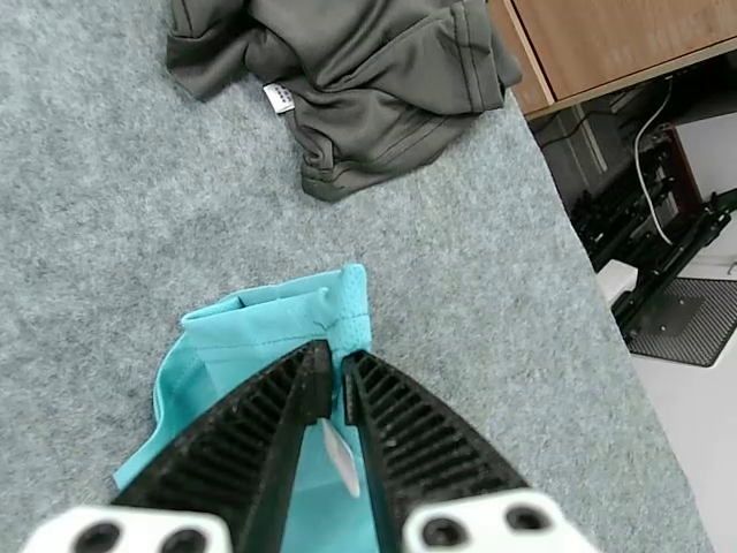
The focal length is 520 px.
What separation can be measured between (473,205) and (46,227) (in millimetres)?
243

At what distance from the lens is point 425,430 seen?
0.321 feet

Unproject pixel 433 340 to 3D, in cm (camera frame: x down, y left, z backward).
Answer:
(4.3, -5.0, -32.9)

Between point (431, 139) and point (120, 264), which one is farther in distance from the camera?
point (431, 139)

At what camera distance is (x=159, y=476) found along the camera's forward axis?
8.6 cm

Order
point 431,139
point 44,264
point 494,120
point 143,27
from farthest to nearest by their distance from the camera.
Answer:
point 494,120 → point 431,139 → point 143,27 → point 44,264

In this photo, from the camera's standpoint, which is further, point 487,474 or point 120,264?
point 120,264

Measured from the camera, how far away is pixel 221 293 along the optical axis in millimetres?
259

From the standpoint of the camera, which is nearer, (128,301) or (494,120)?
(128,301)

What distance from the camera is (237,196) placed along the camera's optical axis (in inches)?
10.60

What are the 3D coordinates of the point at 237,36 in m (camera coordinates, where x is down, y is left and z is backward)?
(-0.116, 0.058, -0.261)

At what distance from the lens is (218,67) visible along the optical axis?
0.261m

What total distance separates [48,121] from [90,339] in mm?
96

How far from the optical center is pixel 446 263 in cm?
33.4

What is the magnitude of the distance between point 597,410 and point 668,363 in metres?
0.551

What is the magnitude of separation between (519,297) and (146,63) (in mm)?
268

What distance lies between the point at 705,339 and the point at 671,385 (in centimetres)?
10.0

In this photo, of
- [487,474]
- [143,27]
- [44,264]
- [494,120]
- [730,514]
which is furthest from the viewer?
[730,514]

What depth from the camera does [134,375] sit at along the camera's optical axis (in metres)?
0.235

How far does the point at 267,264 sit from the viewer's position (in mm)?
275

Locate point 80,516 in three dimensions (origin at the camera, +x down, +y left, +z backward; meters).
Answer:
(0.034, 0.039, -0.074)

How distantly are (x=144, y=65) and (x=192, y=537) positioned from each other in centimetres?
23.7

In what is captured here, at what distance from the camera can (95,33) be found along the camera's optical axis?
0.241 m
